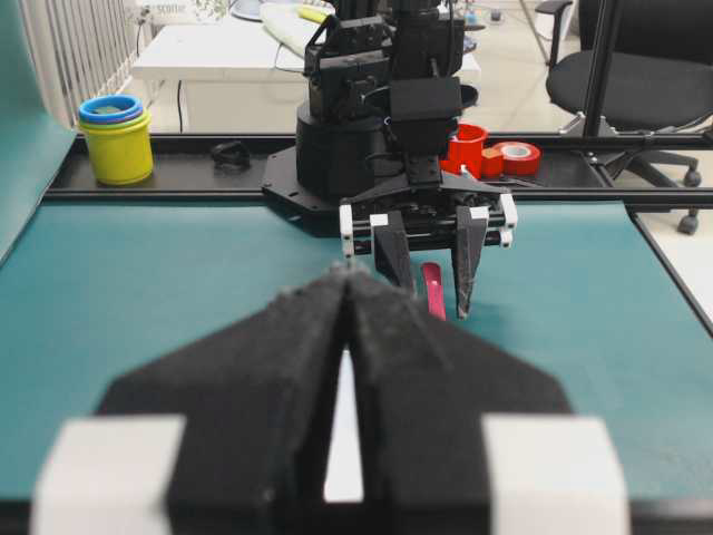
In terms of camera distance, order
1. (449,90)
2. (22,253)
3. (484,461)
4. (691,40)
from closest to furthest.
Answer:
(484,461) → (449,90) → (22,253) → (691,40)

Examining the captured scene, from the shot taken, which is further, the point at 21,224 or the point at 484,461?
the point at 21,224

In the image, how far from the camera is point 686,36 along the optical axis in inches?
81.41

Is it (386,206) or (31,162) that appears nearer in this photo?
(386,206)

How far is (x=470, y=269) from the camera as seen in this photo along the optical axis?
0.535 meters

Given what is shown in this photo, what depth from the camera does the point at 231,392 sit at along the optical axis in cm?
6.4

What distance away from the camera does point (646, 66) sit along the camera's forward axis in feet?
6.858

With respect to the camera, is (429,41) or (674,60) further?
(674,60)

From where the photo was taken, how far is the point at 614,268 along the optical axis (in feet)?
2.220

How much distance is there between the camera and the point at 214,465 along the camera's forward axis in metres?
0.056

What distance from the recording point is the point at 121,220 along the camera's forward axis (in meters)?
0.736

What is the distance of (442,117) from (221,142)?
1.447ft

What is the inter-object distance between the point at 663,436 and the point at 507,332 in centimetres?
14.3

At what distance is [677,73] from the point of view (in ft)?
6.707

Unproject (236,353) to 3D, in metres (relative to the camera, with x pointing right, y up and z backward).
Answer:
(-0.011, -0.009, -0.073)

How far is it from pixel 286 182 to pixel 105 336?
27.8 centimetres

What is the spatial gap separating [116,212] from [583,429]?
29.15 inches

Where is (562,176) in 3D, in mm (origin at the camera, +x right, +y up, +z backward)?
(265, 104, -859)

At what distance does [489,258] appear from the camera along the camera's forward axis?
2.249 ft

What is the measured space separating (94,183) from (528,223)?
0.482 meters

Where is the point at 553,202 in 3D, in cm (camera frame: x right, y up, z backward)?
(23.2, 6.7, -78.7)

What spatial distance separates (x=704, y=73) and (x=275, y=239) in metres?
1.821

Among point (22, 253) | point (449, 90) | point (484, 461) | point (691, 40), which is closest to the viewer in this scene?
point (484, 461)
